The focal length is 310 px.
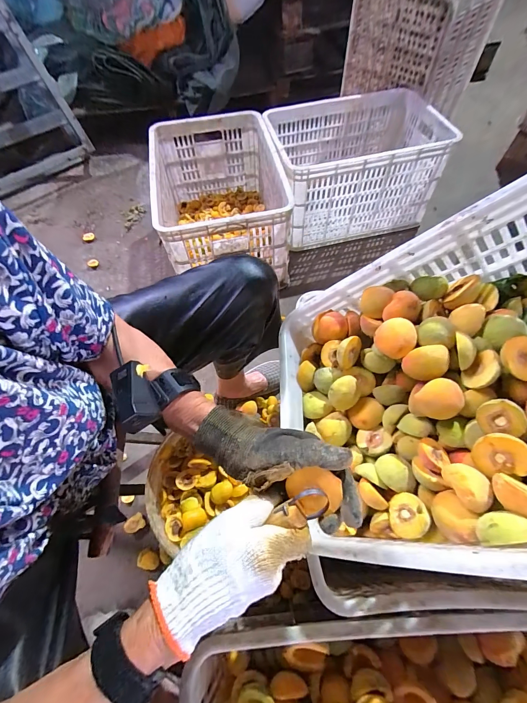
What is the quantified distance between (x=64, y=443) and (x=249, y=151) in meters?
1.094

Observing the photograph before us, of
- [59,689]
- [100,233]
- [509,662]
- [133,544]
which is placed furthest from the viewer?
[100,233]

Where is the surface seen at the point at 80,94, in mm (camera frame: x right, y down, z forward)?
(-775, -1092, 1297)

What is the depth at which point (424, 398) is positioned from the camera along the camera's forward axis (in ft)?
1.249

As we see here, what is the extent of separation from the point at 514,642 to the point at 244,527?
43.4 cm

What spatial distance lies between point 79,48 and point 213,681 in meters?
1.932

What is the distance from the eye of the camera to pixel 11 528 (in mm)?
254

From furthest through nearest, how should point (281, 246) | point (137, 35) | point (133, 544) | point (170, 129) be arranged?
point (137, 35) > point (170, 129) > point (281, 246) > point (133, 544)

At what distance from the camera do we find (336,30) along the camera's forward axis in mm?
1313

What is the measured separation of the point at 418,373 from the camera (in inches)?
15.58

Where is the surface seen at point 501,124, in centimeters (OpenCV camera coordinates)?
(103.2, -98.5, 132.8)

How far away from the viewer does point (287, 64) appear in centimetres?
138.5

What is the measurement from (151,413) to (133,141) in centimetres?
156.4

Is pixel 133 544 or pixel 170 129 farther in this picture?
pixel 170 129

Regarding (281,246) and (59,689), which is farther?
(281,246)

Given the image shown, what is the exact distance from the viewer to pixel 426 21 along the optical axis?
2.759 ft

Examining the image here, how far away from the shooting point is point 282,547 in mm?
254

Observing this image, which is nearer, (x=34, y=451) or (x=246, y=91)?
(x=34, y=451)

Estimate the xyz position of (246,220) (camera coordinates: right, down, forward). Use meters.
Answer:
(-0.040, -0.317, 0.741)

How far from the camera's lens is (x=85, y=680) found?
0.210 m

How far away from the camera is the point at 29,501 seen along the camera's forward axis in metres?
0.249

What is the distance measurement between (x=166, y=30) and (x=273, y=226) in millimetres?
1236

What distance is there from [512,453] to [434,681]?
354 millimetres
